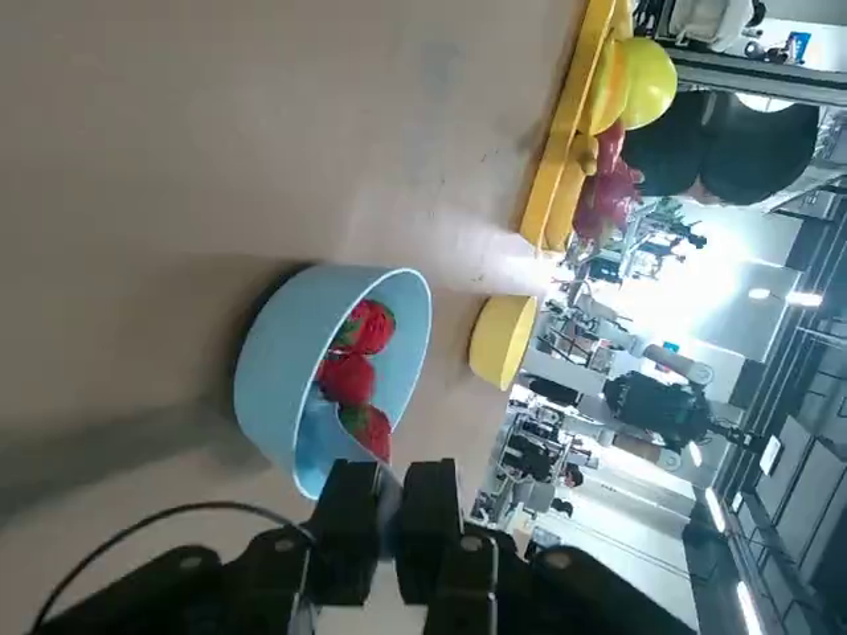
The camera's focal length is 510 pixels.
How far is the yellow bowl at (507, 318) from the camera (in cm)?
57.3
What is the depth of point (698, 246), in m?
5.949
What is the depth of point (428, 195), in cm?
35.2
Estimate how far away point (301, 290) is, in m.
0.220
